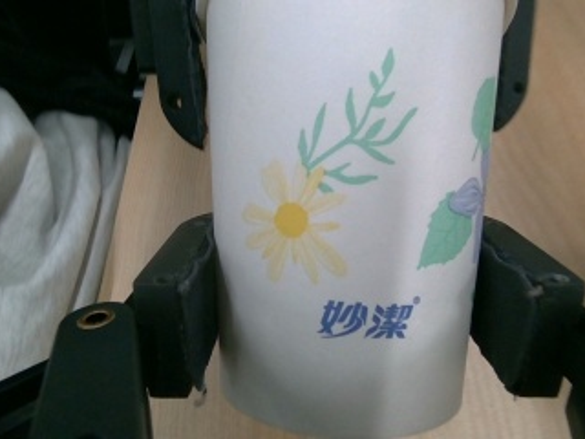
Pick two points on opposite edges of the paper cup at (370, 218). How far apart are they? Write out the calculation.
Physical size ≈ 5.0 cm
Edges: (214, 218), (481, 218)
Size in the image = 481 - 214 = 267 px
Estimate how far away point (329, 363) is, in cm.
7.0
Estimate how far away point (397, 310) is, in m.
0.069
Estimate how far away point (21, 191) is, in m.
0.218
